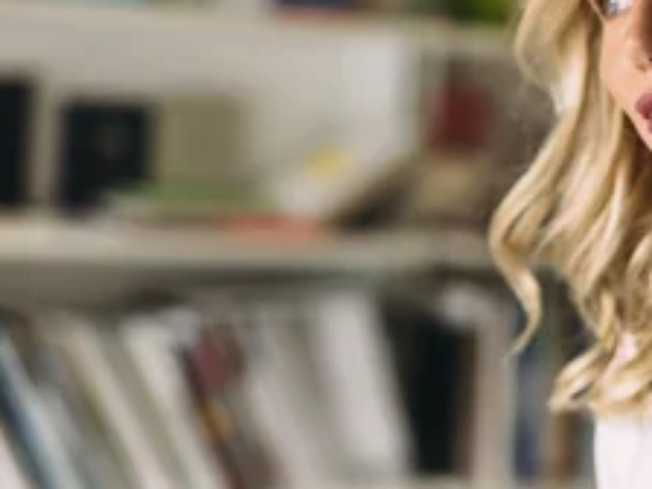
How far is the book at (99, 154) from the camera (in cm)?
338.3
